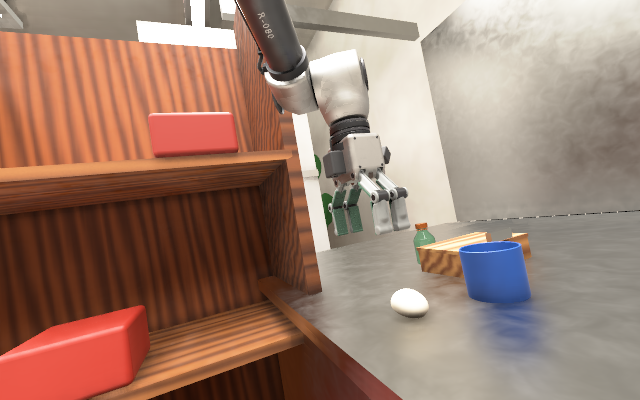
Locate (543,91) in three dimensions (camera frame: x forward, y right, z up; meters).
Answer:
(1.347, 1.080, 0.524)

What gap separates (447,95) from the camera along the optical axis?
1.84 meters

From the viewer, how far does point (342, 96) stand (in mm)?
409

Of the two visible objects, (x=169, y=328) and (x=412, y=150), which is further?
(x=412, y=150)

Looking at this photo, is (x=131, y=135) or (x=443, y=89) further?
(x=443, y=89)

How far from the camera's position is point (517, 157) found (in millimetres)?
1496

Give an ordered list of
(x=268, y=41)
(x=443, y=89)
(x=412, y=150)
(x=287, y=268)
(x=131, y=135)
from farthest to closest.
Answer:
(x=412, y=150)
(x=443, y=89)
(x=131, y=135)
(x=287, y=268)
(x=268, y=41)

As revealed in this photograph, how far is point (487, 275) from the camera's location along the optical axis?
45.2 cm

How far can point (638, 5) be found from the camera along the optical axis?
103.6cm

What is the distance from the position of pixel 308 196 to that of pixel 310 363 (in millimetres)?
1473

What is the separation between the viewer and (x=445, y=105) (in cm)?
186.7

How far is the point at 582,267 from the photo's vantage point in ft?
1.78

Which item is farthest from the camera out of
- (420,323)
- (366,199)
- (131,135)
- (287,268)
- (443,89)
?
(366,199)

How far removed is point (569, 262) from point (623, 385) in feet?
1.46

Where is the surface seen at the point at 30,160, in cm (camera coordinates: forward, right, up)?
(82.1, -85.3, 11.6)

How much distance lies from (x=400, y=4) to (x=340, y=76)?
2391mm

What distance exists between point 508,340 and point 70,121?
121.1 centimetres

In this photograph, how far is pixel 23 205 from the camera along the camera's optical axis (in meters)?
0.71

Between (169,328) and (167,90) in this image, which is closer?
(169,328)

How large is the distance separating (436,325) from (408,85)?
2.26 meters

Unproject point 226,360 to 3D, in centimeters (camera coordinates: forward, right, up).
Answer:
(60.0, -20.1, -34.6)

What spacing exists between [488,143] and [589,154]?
1.551 feet

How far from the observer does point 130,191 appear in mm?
769
